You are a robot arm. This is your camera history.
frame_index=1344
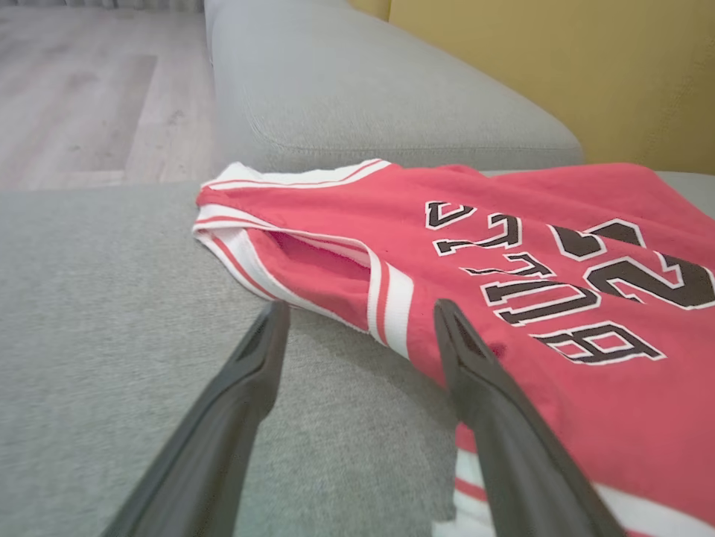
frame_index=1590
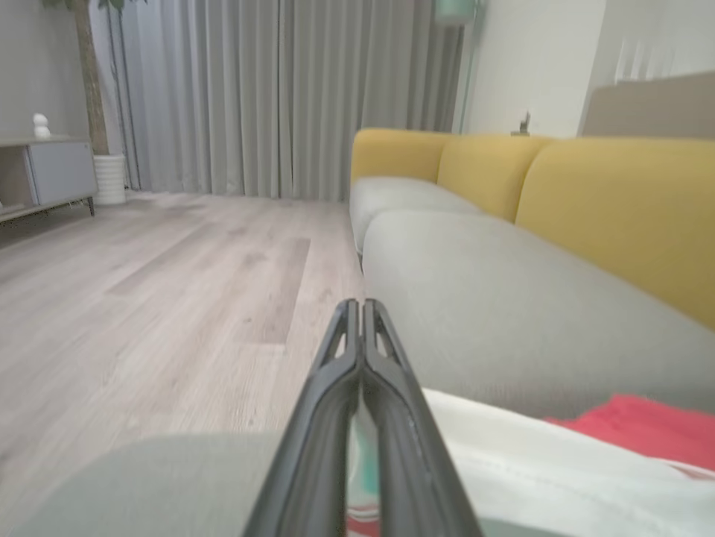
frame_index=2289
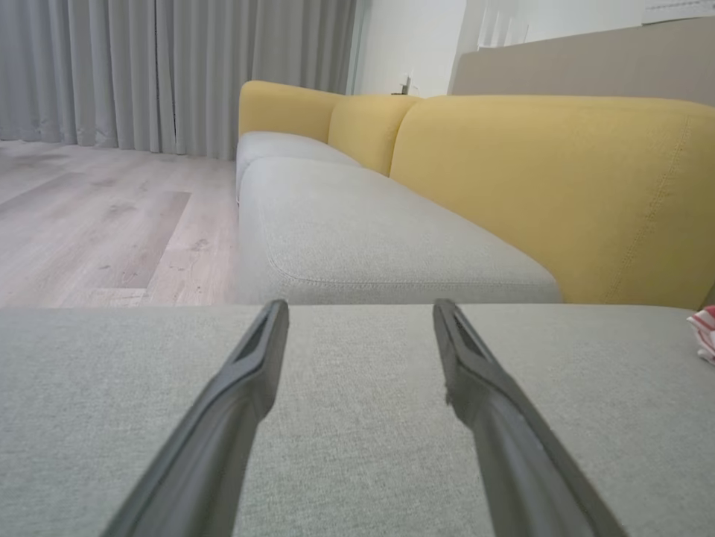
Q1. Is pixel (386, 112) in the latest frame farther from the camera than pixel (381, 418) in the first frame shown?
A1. Yes.

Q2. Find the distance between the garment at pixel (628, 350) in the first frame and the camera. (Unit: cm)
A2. 18 centimetres.

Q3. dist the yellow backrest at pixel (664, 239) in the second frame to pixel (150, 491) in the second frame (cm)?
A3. 103 centimetres.

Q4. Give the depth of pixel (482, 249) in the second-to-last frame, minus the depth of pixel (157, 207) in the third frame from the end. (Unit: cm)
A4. 68 centimetres.

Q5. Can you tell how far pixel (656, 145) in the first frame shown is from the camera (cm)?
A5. 57 centimetres.

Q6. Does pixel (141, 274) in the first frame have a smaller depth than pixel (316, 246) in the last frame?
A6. Yes.

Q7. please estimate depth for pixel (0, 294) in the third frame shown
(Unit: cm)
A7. 91 centimetres.

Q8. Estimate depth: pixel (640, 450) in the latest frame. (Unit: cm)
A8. 22 centimetres.

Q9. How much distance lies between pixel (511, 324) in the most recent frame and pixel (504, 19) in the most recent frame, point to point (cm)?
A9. 179 centimetres.

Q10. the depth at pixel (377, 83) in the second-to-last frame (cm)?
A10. 328 centimetres.

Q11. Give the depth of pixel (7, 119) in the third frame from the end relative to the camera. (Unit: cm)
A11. 111 centimetres.

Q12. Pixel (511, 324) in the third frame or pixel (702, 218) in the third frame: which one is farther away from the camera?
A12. Pixel (702, 218) in the third frame.

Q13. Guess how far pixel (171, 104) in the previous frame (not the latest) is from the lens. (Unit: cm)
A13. 320 centimetres.

